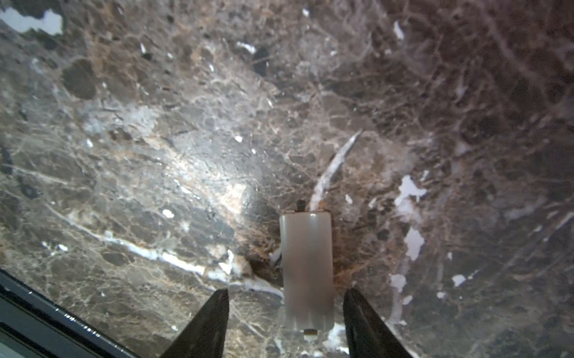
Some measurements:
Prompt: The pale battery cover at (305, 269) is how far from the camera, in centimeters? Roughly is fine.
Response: 10 centimeters or so.

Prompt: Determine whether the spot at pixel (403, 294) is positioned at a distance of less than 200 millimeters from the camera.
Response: Yes

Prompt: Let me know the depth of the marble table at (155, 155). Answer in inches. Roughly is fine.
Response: The marble table at (155, 155) sits about 4 inches away.

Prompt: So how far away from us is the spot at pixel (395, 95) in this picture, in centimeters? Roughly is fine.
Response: It's 8 centimeters away.

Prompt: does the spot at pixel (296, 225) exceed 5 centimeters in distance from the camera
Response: Yes

